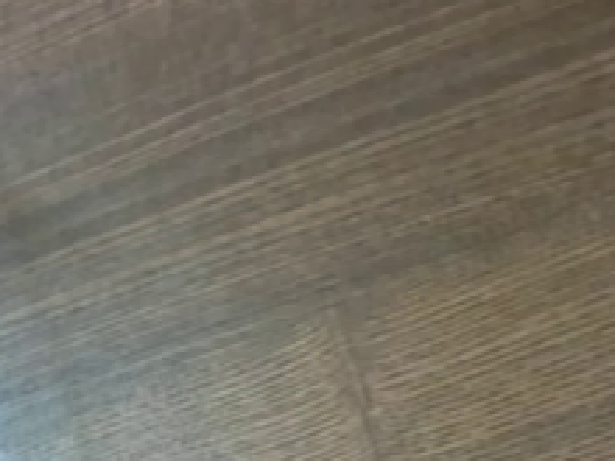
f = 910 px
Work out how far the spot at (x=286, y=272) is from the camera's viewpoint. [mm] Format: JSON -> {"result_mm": 263}
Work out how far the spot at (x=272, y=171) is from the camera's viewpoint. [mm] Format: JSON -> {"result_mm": 269}
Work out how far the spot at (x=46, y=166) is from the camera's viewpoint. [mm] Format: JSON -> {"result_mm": 288}
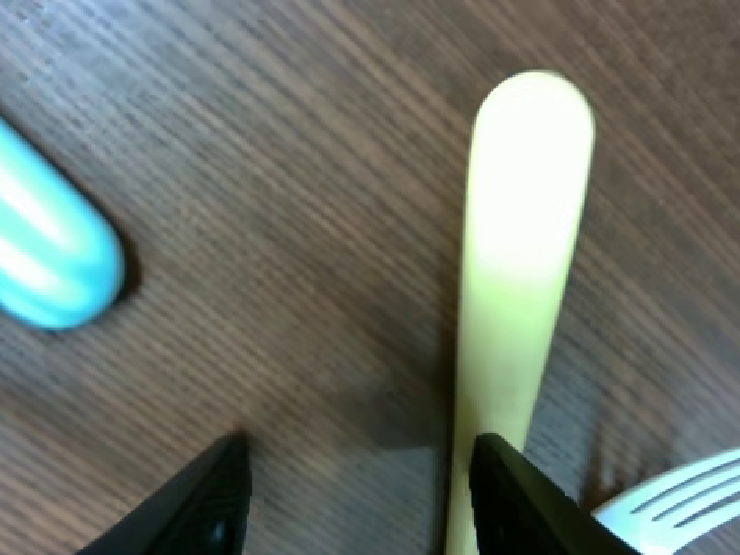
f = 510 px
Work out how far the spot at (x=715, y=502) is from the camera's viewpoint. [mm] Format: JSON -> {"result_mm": 121}
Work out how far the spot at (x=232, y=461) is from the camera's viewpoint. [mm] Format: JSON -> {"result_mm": 84}
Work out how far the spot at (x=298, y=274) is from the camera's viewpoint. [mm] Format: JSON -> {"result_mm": 93}
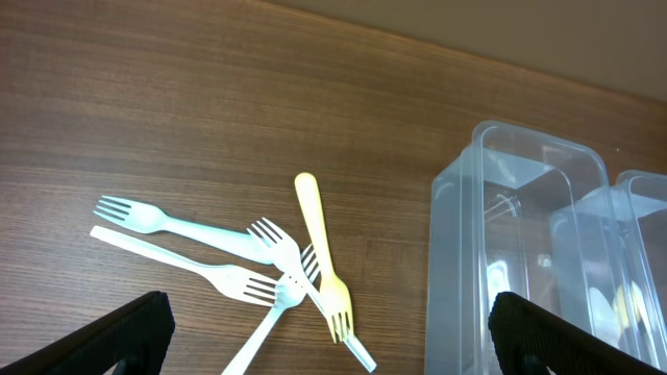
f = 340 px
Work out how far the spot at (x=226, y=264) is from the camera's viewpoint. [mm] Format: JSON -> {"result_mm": 300}
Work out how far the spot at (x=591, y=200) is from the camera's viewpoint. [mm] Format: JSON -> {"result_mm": 314}
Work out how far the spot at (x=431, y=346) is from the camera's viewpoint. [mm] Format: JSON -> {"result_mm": 306}
